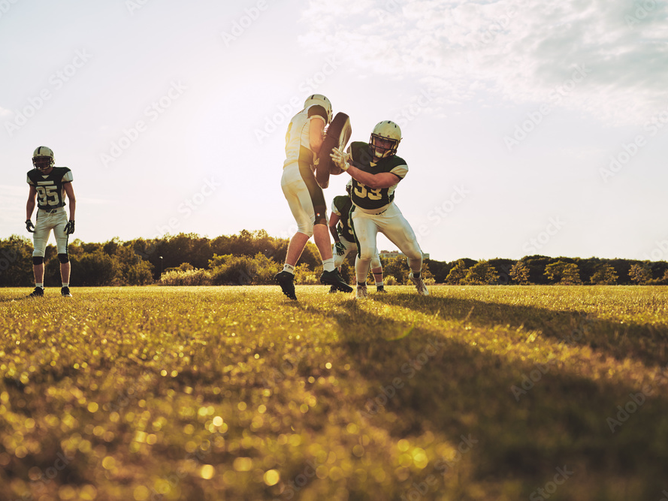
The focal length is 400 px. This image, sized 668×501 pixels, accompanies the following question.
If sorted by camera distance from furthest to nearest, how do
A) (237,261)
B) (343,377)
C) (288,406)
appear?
(237,261)
(343,377)
(288,406)

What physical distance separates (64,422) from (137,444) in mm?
398

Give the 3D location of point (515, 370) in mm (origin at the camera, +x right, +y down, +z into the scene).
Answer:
(922, 609, 2033)

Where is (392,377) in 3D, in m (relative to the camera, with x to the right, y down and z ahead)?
(0.29, 0.63, 1.99)

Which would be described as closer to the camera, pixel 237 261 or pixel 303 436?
pixel 303 436

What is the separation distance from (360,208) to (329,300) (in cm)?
208

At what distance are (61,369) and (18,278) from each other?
35.2m

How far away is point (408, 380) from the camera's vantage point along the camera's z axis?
193 cm

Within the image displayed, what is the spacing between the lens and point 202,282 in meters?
22.5

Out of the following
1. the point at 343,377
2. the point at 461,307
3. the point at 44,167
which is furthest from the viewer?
the point at 44,167

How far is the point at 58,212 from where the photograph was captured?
30.7 feet

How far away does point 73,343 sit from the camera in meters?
2.93

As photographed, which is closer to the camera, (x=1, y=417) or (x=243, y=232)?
(x=1, y=417)

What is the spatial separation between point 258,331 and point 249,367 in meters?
0.93

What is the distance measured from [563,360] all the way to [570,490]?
4.34 ft

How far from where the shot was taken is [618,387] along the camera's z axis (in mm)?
1787

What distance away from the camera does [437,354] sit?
2345 millimetres

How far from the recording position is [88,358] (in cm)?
249

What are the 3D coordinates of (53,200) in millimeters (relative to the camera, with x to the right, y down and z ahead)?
(-6289, -1115, 9193)

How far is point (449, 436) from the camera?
1382 mm

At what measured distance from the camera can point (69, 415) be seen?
1.63 metres

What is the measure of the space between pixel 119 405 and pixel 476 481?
1.47 meters

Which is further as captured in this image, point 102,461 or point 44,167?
point 44,167
